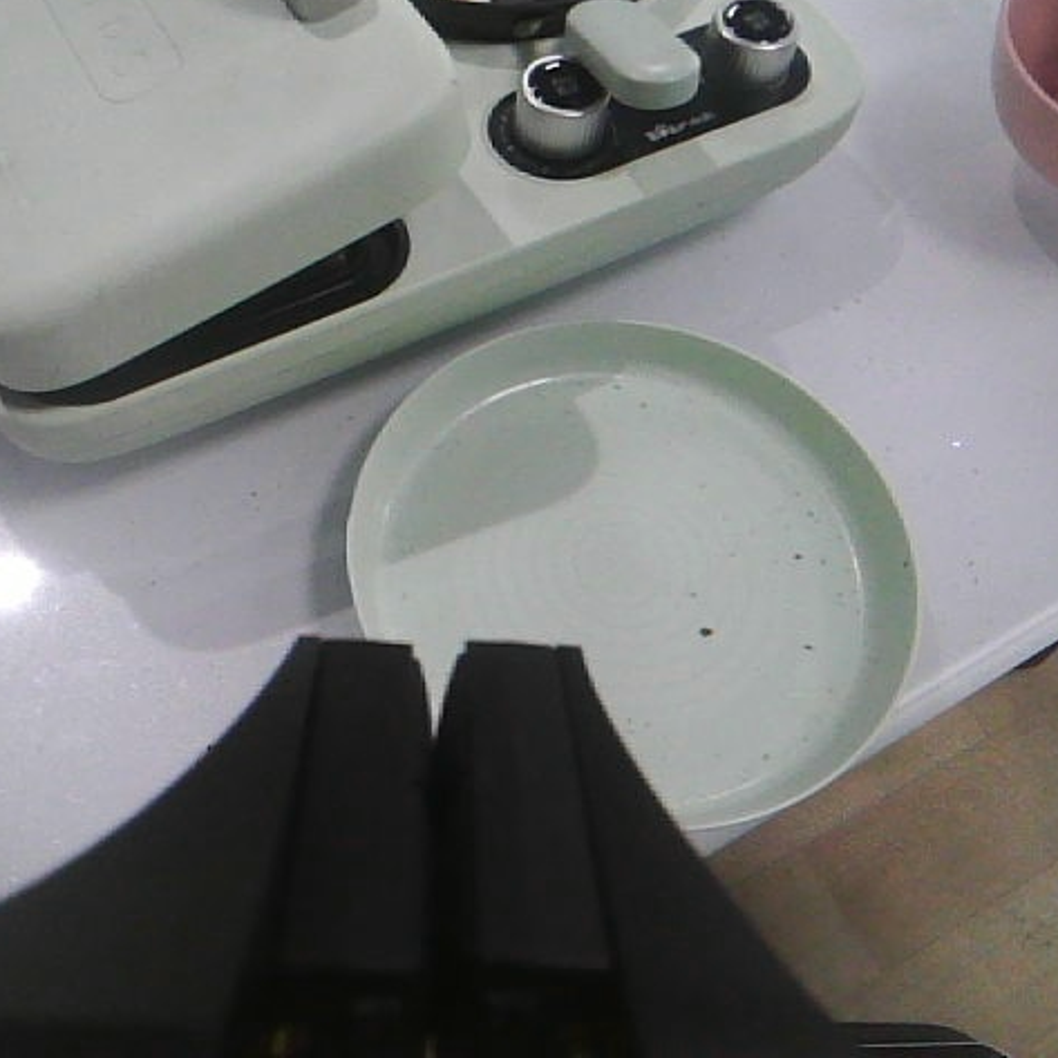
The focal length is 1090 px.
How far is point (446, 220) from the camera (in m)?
0.38
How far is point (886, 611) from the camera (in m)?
0.36
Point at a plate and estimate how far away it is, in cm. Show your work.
Location: (629, 493)
Endpoints: (389, 418), (897, 686)
Size in pixels = √((897 - 389)² + (686 - 418)²) = 574 px
Actual size ≈ 18.4 cm
Depth = focal length × actual size / size in pixels = 1090 × 18.4 / 574 = 34.9 cm
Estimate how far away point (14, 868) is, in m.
0.32
